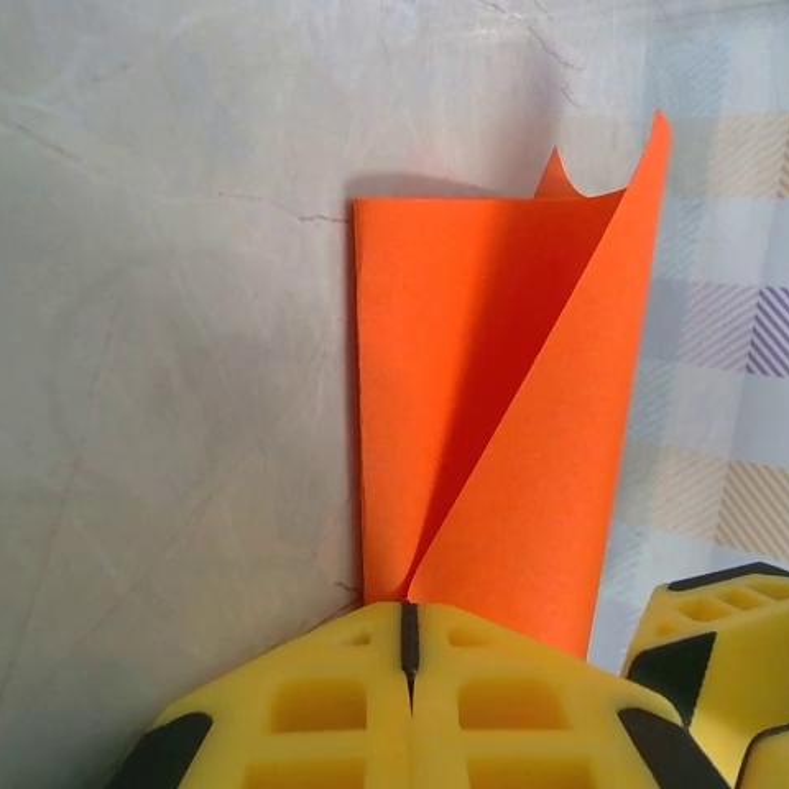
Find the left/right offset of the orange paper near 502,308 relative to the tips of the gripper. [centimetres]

1.4 centimetres to the right.

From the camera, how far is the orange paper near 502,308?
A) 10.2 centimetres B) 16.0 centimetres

A

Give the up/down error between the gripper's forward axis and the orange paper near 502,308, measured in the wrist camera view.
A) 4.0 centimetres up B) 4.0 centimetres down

A

